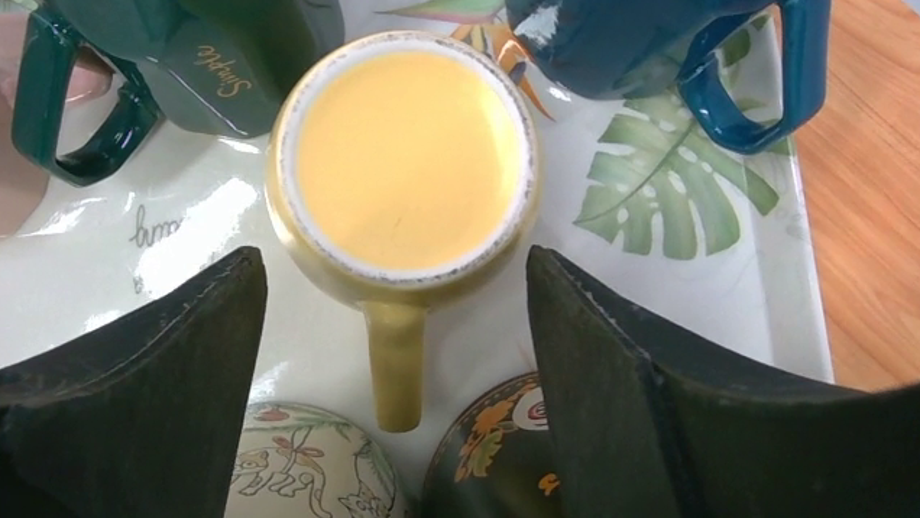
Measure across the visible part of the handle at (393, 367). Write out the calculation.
Real span ≈ 1.3 cm
Endpoints: (371, 367), (423, 367)
Apparent span = 423 - 371 = 52 px
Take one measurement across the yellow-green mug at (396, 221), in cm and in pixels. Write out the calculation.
Real span ≈ 5.4 cm
Endpoints: (270, 149), (489, 274)
Apparent span = sqrt((489 - 270)^2 + (274 - 149)^2) = 252 px
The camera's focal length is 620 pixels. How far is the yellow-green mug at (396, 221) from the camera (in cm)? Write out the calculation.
Depth = focal length * real span / apparent span = 620 * 5.4 / 252 = 13.3 cm
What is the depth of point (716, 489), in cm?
6.0
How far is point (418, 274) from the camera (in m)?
0.130
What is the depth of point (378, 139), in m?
0.133
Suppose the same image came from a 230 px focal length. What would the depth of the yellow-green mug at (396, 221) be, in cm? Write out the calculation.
Depth = focal length * real span / apparent span = 230 * 5.4 / 252 = 4.9 cm
